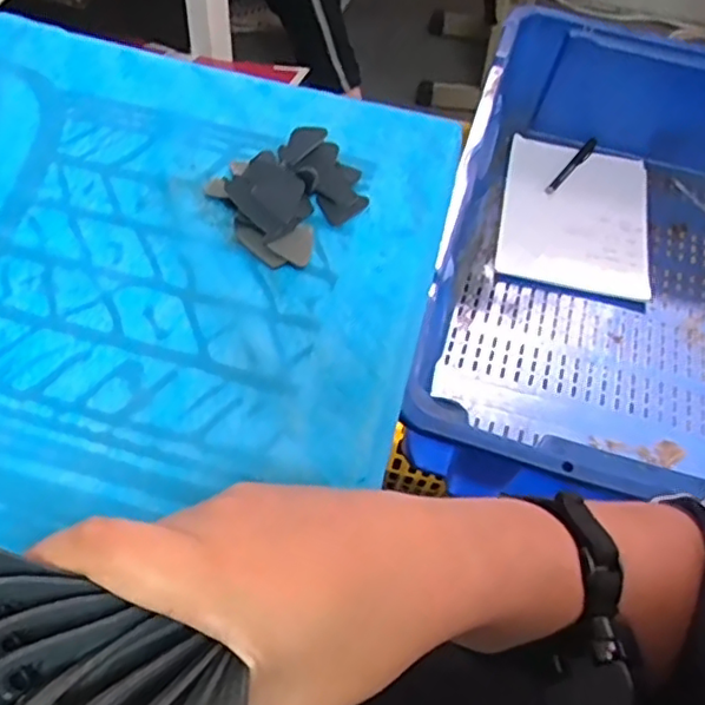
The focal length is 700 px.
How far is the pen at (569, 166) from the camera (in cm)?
96.9
